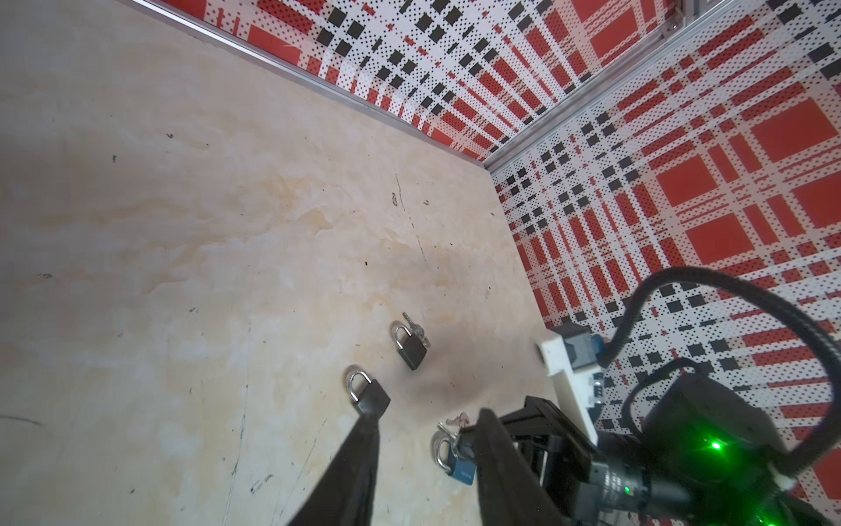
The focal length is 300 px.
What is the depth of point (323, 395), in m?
0.277
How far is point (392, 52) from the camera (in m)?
0.479
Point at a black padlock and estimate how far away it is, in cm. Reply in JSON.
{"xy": [372, 400], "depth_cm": 29.9}
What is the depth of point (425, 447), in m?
0.335
